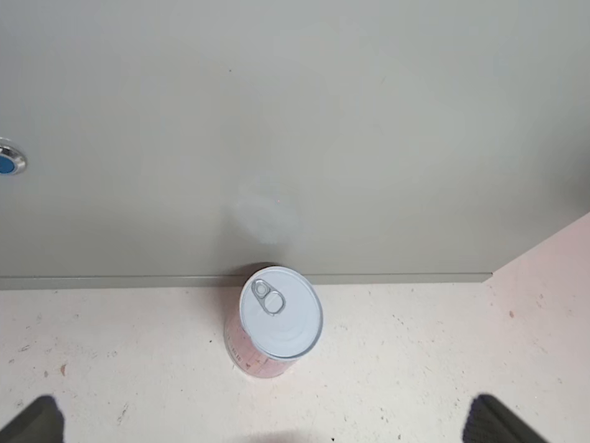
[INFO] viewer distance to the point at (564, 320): 22 in
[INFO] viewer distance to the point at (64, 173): 9 in
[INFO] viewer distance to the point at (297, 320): 14 in
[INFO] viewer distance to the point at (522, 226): 17 in
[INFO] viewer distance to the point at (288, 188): 12 in
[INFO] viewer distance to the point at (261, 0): 7 in
